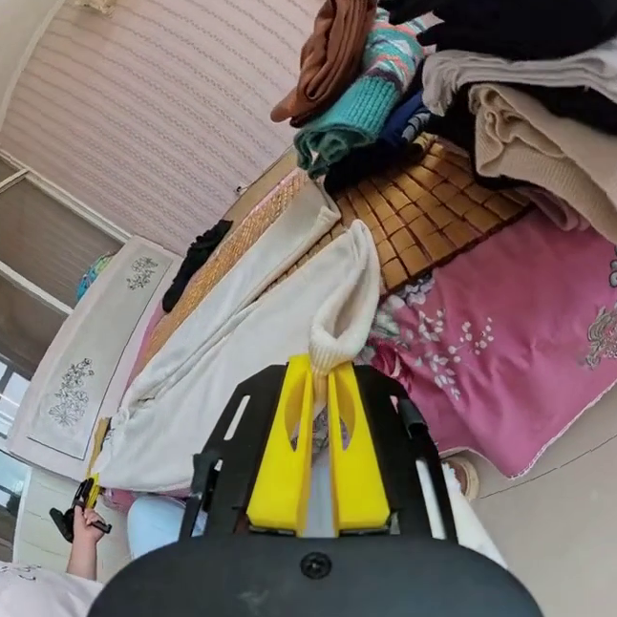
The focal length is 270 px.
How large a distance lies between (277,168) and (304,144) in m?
1.043

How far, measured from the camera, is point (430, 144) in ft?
1.045

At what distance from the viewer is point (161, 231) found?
77.16 inches

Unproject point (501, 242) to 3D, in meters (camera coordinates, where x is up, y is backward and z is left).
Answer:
(0.057, -0.174, -0.147)

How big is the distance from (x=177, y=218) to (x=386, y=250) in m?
2.085

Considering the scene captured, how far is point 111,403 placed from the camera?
45.11 inches

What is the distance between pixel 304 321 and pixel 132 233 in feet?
7.478

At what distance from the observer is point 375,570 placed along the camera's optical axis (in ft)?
0.110

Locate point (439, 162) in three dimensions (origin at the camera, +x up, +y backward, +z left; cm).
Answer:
(18.5, -28.5, -15.7)

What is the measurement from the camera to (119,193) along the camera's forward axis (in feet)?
5.573

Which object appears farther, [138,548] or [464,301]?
[138,548]

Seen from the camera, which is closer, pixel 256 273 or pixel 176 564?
pixel 176 564

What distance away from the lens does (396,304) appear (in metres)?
0.215

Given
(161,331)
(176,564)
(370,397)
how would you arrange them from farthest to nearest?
1. (161,331)
2. (370,397)
3. (176,564)

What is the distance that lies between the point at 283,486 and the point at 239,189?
2052mm

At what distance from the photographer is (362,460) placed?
0.064 meters

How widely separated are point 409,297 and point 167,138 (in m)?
2.050

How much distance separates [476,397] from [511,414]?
0.030 m

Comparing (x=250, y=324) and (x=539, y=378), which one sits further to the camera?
(x=250, y=324)

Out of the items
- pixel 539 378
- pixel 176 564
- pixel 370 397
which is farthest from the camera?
pixel 539 378

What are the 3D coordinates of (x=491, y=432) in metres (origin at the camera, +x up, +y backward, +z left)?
(-0.083, -0.150, -0.132)

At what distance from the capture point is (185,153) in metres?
1.613

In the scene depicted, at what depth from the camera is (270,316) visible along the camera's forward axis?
0.331 meters
